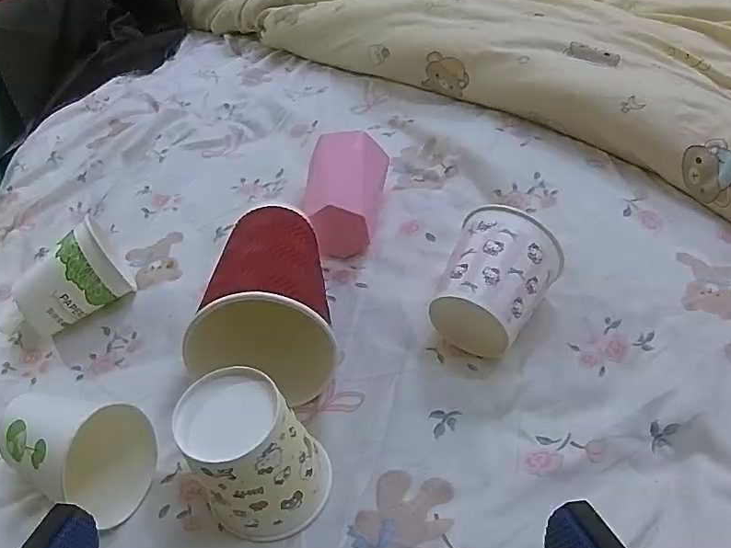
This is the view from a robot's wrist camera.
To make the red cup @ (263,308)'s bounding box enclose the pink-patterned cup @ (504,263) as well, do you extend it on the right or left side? Right.
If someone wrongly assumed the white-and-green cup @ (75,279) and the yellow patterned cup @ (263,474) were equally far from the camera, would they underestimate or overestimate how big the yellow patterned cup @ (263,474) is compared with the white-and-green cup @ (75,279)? Overestimate.
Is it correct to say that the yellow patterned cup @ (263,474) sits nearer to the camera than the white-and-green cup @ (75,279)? Yes.
